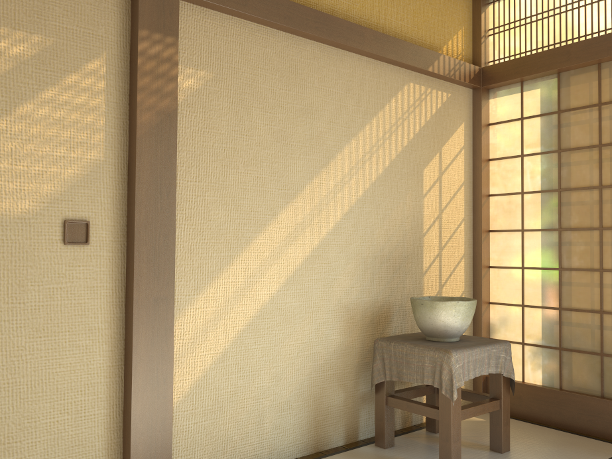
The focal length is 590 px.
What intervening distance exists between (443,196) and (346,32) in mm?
1285

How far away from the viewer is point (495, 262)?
4.06m

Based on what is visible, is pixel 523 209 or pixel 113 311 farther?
pixel 523 209

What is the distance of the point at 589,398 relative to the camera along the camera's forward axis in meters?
3.50

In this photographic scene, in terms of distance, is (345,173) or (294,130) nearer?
(294,130)

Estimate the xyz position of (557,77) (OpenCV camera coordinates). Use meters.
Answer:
(1.61, -0.97, 3.76)

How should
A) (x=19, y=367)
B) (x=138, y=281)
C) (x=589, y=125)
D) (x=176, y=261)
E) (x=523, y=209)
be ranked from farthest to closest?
1. (x=523, y=209)
2. (x=589, y=125)
3. (x=176, y=261)
4. (x=138, y=281)
5. (x=19, y=367)

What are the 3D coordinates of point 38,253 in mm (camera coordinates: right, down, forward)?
(-1041, 94, 2294)

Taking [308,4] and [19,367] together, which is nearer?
[19,367]

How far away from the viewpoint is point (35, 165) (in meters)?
2.29

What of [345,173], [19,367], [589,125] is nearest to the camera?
[19,367]

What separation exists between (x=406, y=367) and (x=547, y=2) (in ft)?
8.36

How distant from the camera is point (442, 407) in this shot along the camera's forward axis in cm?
290

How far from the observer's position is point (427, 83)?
12.6 ft

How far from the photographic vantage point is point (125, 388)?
2485 millimetres

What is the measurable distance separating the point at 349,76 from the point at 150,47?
49.7 inches

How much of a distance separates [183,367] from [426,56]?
2.41 metres

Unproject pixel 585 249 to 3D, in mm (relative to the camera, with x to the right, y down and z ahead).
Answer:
(1708, 120, 3592)

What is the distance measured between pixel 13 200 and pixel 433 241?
8.26 ft

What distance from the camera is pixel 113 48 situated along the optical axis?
98.6 inches

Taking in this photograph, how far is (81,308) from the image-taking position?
2394mm

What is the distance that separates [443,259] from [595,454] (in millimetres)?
1409

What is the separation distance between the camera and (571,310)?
364 cm
